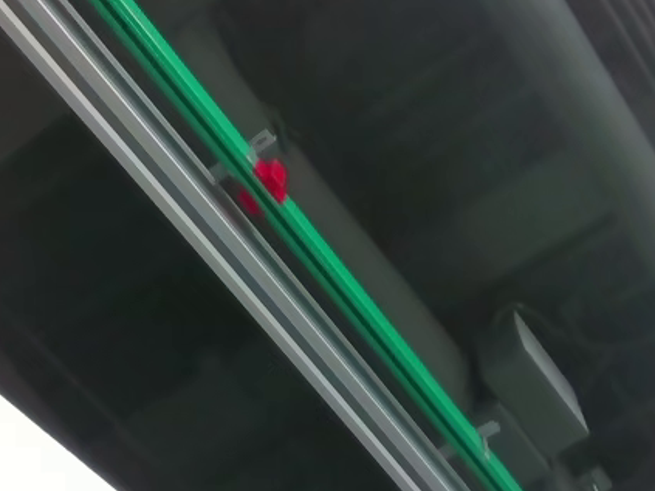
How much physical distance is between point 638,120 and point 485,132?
0.414 m

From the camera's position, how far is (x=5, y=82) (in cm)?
224.4

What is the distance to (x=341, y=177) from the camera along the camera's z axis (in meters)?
2.730

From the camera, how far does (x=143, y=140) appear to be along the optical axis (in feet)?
6.853

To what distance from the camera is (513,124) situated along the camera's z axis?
2.632 metres

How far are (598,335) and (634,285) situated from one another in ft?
0.626

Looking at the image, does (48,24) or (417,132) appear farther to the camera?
(417,132)

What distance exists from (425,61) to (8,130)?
3.589 feet

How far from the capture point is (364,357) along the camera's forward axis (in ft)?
7.686

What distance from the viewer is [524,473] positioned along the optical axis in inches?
102.15

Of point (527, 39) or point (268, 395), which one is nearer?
point (527, 39)

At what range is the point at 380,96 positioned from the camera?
263.5cm

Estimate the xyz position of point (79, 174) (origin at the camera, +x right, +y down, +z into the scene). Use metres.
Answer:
(-0.708, -0.204, 2.734)

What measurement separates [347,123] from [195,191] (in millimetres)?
684

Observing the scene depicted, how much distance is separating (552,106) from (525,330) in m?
0.703

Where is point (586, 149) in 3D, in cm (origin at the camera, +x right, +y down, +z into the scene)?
(65.6, -24.4, 238.7)

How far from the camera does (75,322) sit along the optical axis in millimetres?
2902

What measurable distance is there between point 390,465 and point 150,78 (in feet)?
3.584

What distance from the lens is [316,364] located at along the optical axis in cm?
226.9

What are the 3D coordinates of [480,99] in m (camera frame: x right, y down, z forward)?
(0.425, -0.405, 2.614)
